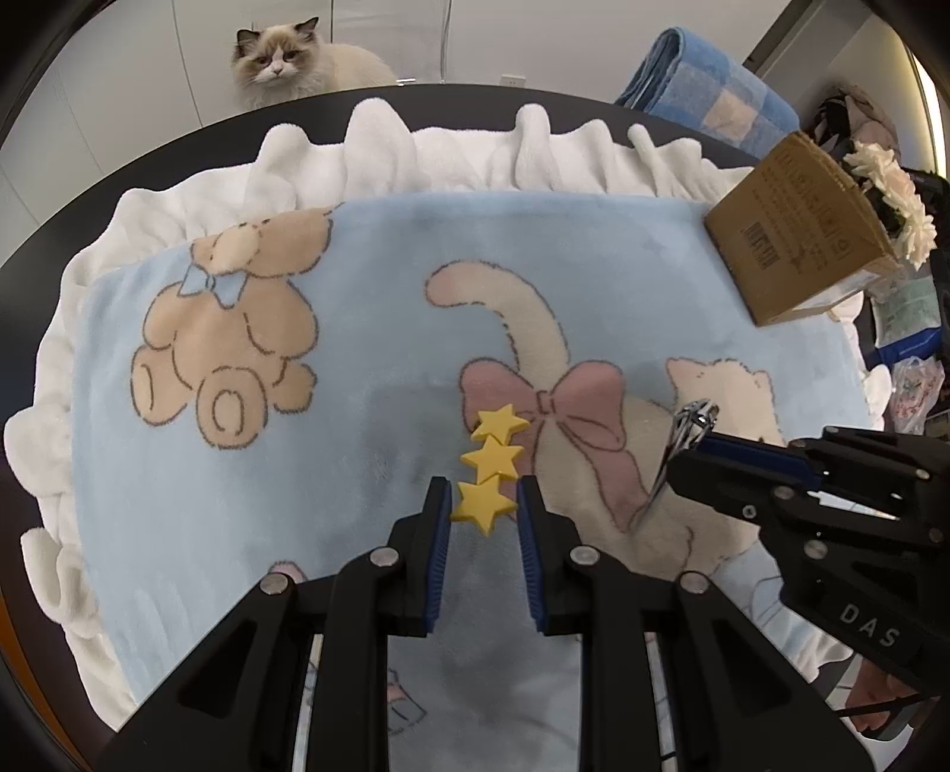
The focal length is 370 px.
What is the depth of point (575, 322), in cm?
17.2
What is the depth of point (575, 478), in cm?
14.9
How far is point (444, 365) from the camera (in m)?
0.151
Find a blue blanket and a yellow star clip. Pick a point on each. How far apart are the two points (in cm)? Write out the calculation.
Blue blanket: pixel (275, 384), depth: about 13.0 cm
Yellow star clip: pixel (499, 424), depth: about 13.1 cm
Difference in the image plane: about 9.1 cm
Depth difference = 13.1 - 13.0 = 0.1 cm
Straight-line distance = sqrt(difference in the image plane^2 + depth difference^2) = sqrt(9.1^2 + 0.1^2) = 9.1 cm
